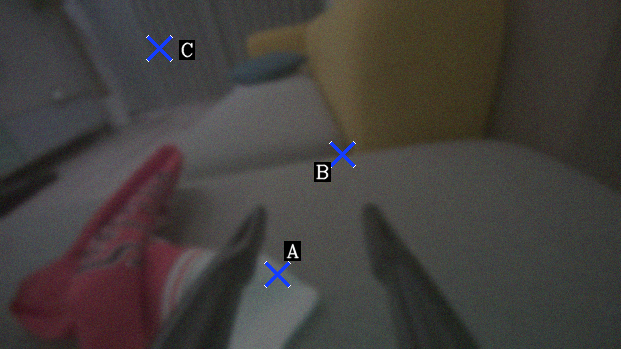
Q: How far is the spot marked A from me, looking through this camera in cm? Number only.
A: 21.4
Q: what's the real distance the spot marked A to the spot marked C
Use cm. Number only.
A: 412.7
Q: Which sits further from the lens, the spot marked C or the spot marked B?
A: spot marked C
